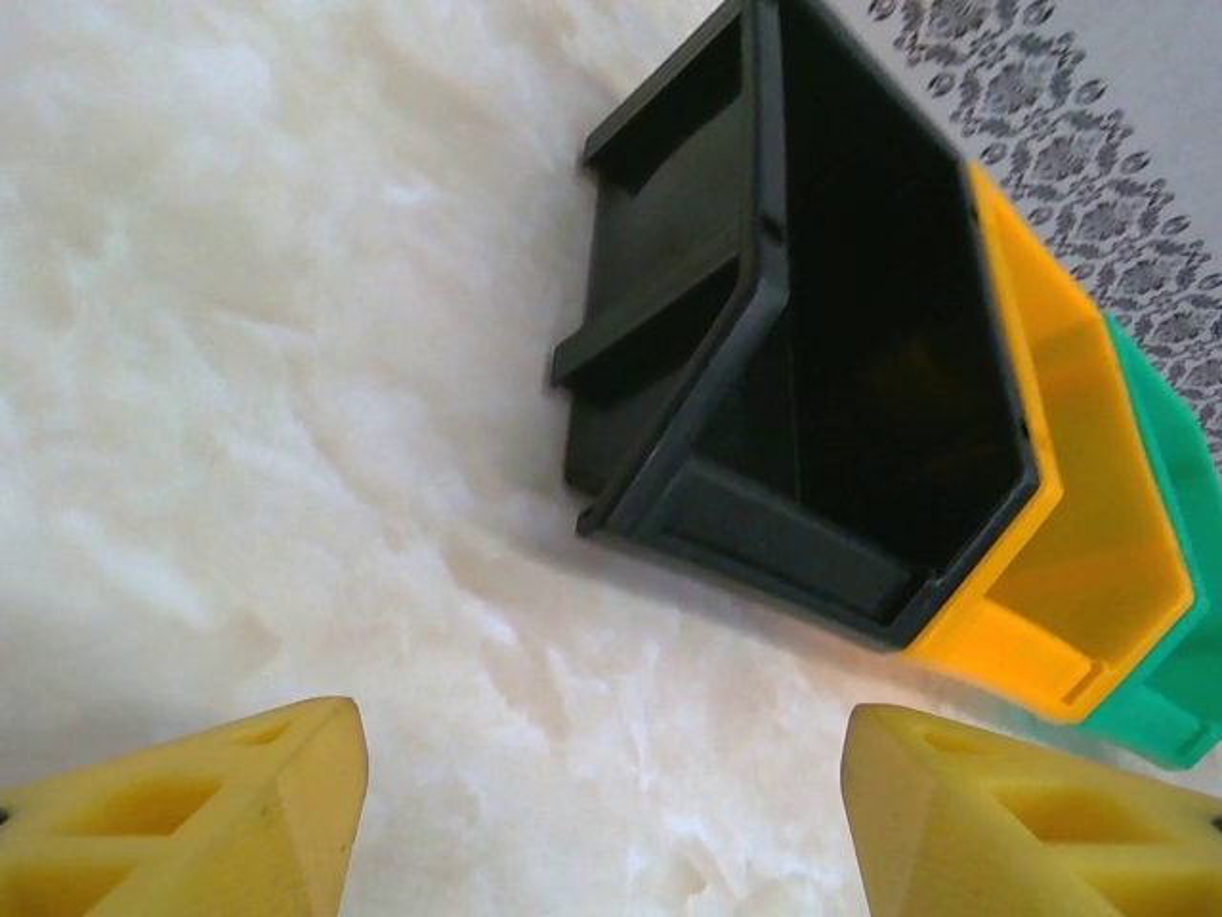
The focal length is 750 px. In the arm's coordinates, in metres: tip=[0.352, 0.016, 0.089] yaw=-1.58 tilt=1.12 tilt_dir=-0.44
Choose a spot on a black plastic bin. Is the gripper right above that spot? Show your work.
Black plastic bin: at (795, 421)
Spot straight below the gripper: (350, 782)
Offset right in the picture: about 0.147 m
Offset up in the picture: about 0.135 m
Picture right, in the arm's axes = (cos(yaw), sin(yaw)) = (cos(-1.58), sin(-1.58)) = (-0.009, -1.000)
Picture up, in the arm's axes = (-sin(yaw), cos(yaw)) = (1.000, -0.009)
Move = offset right * picture right + offset up * picture up = 0.147 * (-0.009, -1.000) + 0.135 * (1.000, -0.009) = (0.134, -0.148) m
Goal = tip + move = (0.352, 0.016) + (0.134, -0.148) = (0.486, -0.132) m
Distance to move = sqrt(0.134^2 + (-0.148)^2) = 0.200 m
Lined up (within 0.02 m)? 0.200 >= 0.02, so no
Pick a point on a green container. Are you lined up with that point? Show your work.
Green container: at (1165, 715)
Spot straight below the gripper: (350, 782)
Offset right in the picture: about 0.339 m
Offset up in the picture: about 0.046 m
Picture right, in the arm's axes = (cos(yaw), sin(yaw)) = (cos(-1.58), sin(-1.58)) = (-0.009, -1.000)
Picture up, in the arm's axes = (-sin(yaw), cos(yaw)) = (1.000, -0.009)
Move = offset right * picture right + offset up * picture up = 0.339 * (-0.009, -1.000) + 0.046 * (1.000, -0.009) = (0.043, -0.339) m
Goal = tip + move = (0.352, 0.016) + (0.043, -0.339) = (0.395, -0.323) m
Distance to move = sqrt(0.043^2 + (-0.339)^2) = 0.342 m
Lined up (within 0.02 m)? 0.342 >= 0.02, so no
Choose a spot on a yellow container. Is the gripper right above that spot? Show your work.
Yellow container: at (1062, 610)
Spot straight below the gripper: (350, 782)
Offset right in the picture: about 0.264 m
Offset up in the picture: about 0.078 m
Picture right, in the arm's axes = (cos(yaw), sin(yaw)) = (cos(-1.58), sin(-1.58)) = (-0.009, -1.000)
Picture up, in the arm's axes = (-sin(yaw), cos(yaw)) = (1.000, -0.009)
Move = offset right * picture right + offset up * picture up = 0.264 * (-0.009, -1.000) + 0.078 * (1.000, -0.009) = (0.076, -0.265) m
Goal = tip + move = (0.352, 0.016) + (0.076, -0.265) = (0.428, -0.249) m
Distance to move = sqrt(0.076^2 + (-0.265)^2) = 0.276 m
Lined up (within 0.02 m)? 0.276 >= 0.02, so no
